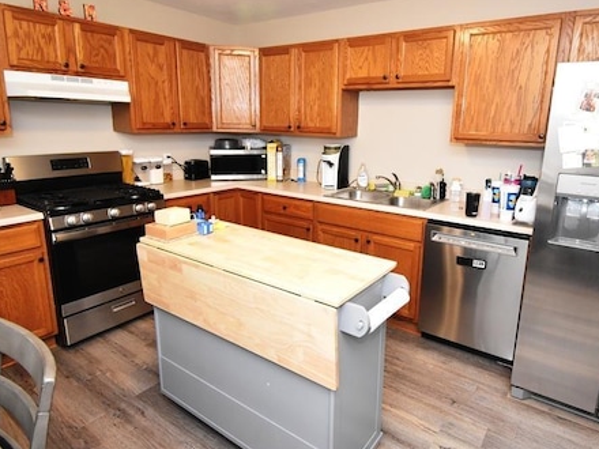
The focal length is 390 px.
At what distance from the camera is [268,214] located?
147 inches

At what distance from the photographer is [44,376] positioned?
3.21 ft

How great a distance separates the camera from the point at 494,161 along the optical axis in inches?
115

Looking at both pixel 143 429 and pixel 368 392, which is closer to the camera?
pixel 368 392

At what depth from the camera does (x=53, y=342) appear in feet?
9.56

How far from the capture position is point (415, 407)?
7.35ft

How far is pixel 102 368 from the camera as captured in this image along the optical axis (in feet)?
8.72

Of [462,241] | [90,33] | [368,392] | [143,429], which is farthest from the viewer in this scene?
[90,33]

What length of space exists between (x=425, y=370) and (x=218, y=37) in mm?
3891

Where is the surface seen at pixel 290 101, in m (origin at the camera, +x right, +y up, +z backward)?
(-0.08, 1.20, -3.72)

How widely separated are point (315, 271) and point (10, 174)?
2.57m

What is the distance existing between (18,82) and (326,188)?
244 centimetres

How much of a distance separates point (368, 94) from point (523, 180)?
64.3 inches

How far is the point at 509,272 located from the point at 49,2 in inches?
152

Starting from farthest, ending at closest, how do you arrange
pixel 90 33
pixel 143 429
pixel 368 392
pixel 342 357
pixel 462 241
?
1. pixel 90 33
2. pixel 462 241
3. pixel 143 429
4. pixel 368 392
5. pixel 342 357

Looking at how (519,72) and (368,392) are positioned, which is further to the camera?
(519,72)

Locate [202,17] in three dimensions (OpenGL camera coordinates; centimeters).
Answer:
(-101, 219, -405)

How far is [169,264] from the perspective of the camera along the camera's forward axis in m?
1.95

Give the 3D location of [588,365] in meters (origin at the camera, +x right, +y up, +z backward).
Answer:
(1.58, -0.76, -2.05)

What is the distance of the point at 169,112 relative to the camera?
362 centimetres

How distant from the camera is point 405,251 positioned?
9.40 ft

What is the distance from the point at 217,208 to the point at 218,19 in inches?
84.1

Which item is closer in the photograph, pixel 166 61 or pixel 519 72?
pixel 519 72
